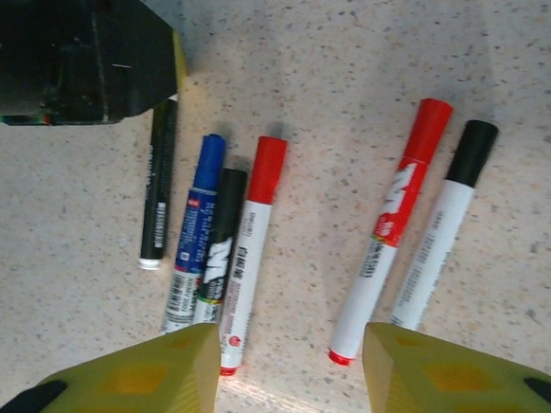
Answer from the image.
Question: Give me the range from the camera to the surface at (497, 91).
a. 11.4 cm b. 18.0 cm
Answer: b

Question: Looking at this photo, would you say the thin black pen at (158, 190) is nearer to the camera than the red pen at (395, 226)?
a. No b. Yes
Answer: a

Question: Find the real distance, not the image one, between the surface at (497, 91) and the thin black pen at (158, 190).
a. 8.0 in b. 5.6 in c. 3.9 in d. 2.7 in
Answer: a

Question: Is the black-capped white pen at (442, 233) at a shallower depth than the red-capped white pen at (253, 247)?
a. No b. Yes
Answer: b

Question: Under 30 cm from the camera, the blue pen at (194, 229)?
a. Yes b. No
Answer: a

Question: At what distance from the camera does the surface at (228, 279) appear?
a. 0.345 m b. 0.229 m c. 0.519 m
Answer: b

